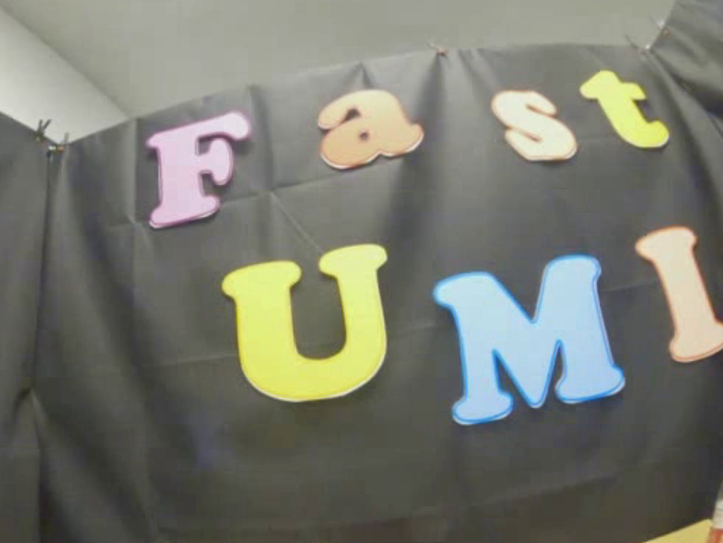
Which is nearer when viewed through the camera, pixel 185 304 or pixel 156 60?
pixel 185 304

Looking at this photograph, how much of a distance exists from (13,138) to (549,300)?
1.53 meters

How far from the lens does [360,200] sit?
1.04m

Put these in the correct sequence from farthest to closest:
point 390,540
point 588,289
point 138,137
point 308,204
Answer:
point 138,137 > point 308,204 > point 588,289 > point 390,540

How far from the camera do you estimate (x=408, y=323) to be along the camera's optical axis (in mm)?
924

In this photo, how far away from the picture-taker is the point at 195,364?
0.93m

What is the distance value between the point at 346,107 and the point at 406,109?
6.08 inches

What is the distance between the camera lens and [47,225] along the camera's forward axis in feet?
3.68

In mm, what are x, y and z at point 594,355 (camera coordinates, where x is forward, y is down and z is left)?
(866, 167, -490)

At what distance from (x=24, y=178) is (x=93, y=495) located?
1.05 m

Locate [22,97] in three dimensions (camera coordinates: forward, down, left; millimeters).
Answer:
(1603, -985, 1429)

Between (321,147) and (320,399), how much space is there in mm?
665

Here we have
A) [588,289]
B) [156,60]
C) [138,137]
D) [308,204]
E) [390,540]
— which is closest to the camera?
[390,540]

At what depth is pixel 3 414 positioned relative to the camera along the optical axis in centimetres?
78.7

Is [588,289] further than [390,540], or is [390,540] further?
[588,289]

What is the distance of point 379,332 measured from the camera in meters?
0.92

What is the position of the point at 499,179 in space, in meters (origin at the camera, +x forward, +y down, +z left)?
(1.014, -0.232, -0.320)

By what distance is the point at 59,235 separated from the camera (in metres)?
1.09

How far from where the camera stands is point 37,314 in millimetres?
997

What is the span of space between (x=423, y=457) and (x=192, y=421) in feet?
1.59

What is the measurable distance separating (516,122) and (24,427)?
1454 millimetres

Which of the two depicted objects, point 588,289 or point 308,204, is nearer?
point 588,289

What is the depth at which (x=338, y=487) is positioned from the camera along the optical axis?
2.703 feet
